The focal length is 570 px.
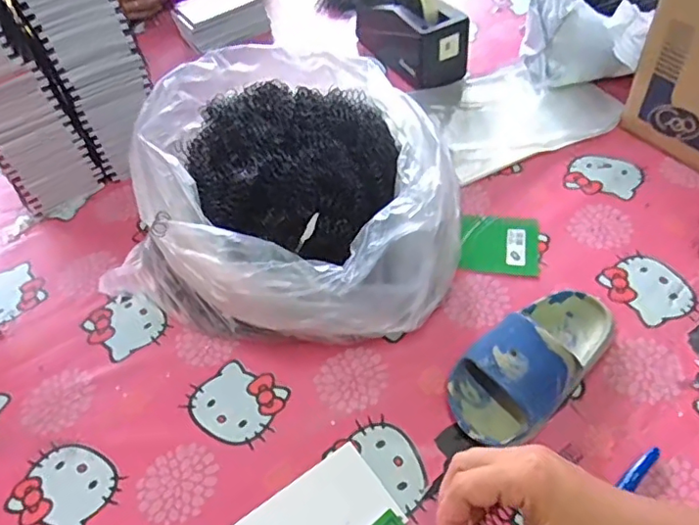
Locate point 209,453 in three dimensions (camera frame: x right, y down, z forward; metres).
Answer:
(-0.121, 0.164, 0.489)

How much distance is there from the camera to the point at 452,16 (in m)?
0.753

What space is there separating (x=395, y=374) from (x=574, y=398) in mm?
156

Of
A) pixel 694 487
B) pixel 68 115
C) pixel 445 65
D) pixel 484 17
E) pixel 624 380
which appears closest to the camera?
pixel 694 487

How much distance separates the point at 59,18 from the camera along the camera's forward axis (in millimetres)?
585

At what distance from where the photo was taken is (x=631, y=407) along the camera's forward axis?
1.580 ft

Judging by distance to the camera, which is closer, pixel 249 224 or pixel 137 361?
pixel 249 224

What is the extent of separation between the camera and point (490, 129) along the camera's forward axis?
0.718 metres

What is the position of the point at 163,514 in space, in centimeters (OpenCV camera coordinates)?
(-15.0, 20.3, 45.8)

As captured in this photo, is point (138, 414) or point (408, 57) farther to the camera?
point (408, 57)

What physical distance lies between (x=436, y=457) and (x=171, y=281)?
1.019 ft

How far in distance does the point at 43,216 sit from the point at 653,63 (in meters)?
0.741

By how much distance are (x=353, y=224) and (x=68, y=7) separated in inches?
14.90

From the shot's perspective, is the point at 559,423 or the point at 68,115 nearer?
the point at 559,423

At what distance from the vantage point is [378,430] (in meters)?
0.488

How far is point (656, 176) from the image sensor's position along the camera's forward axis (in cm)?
65.8

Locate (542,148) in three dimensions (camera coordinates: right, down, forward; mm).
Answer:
(240, -141, 704)

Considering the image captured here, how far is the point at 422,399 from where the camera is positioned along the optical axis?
19.77 inches

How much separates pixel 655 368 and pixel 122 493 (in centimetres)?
46.9

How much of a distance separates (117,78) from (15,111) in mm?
114

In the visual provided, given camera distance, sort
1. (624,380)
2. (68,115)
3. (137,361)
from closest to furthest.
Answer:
(624,380), (137,361), (68,115)

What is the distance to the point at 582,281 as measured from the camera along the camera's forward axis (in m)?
0.563

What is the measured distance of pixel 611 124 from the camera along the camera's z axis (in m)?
0.717
